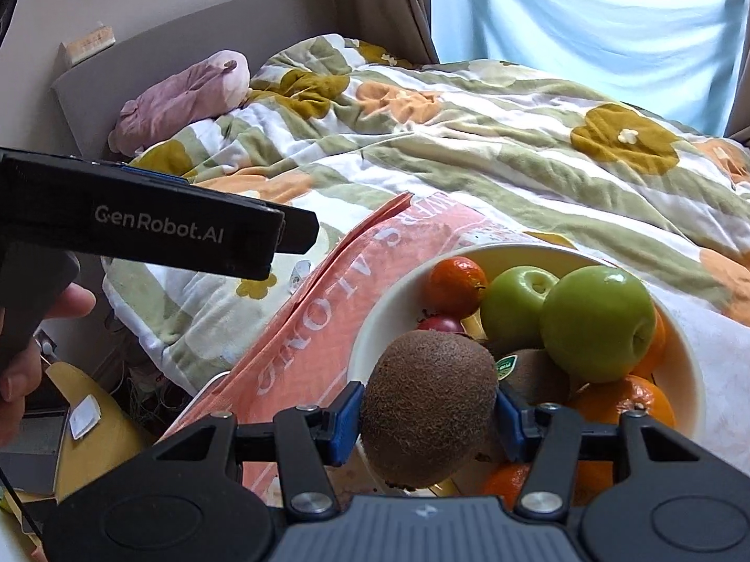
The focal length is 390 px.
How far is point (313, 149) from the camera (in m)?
0.83
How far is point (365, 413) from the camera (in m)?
0.12
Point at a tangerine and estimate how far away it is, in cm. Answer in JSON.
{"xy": [455, 285], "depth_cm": 23.4}
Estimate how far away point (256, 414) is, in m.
0.21
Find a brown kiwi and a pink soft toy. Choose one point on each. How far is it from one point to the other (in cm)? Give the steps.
Brown kiwi: pixel (429, 396), depth: about 11.3 cm
Pink soft toy: pixel (210, 88), depth: about 75.2 cm
Gap across the image: about 74.8 cm
Depth gap = 75.2 - 11.3 = 63.9 cm
Total distance = sqrt(gap across the image^2 + depth gap^2) = sqrt(74.8^2 + 63.9^2) = 98.4 cm
